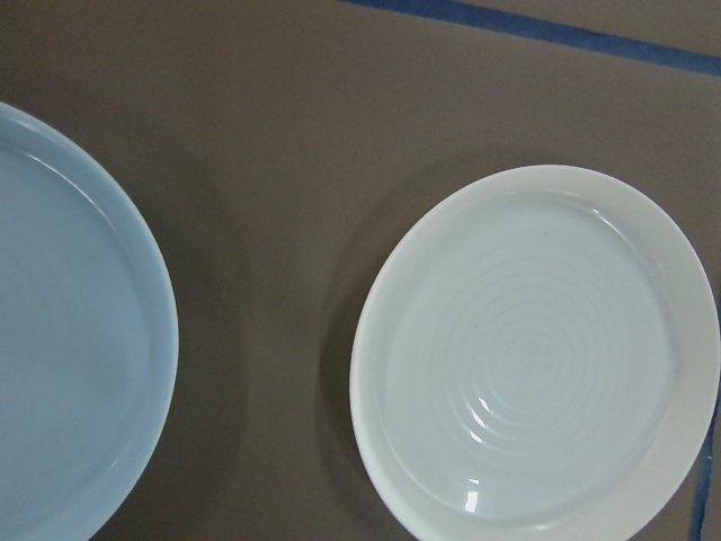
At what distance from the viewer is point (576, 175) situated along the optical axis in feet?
0.761

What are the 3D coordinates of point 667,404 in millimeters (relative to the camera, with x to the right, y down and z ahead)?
(150, 60, 258)

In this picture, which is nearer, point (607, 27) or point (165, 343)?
point (165, 343)

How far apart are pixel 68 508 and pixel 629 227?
10.25 inches

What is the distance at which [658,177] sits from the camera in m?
0.257

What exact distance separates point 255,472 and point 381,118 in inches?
6.22

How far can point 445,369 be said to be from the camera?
0.232 m

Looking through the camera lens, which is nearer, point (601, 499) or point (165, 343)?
point (165, 343)

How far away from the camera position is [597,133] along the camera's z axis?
0.249 m

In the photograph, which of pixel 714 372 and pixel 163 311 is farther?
pixel 714 372

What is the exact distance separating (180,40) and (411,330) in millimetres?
149

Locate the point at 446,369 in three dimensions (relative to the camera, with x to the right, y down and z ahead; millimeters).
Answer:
(38, 39, 233)

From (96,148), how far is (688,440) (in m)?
0.294

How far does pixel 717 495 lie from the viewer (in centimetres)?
27.6

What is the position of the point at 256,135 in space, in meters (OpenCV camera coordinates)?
(-0.042, -0.059, 0.215)

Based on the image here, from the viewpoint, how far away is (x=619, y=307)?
0.821ft

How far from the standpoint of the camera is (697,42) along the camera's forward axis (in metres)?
0.258

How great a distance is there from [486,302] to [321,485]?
10.6cm

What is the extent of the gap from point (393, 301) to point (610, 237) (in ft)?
0.356

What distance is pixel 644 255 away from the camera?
0.250 m

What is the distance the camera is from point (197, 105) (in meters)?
0.209
